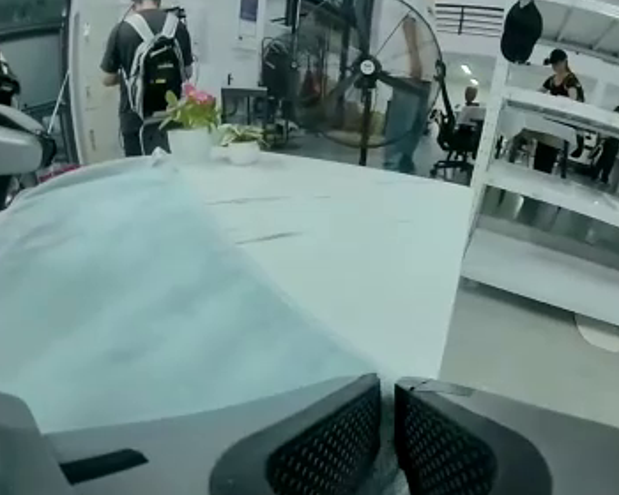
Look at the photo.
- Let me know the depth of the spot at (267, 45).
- Approx. 3434 mm
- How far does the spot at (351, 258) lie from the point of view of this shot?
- Approx. 211 mm
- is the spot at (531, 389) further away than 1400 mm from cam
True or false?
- False
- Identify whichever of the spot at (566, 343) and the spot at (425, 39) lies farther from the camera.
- The spot at (425, 39)
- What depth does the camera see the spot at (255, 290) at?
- Approx. 181 mm
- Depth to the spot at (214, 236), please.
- Approx. 254 mm
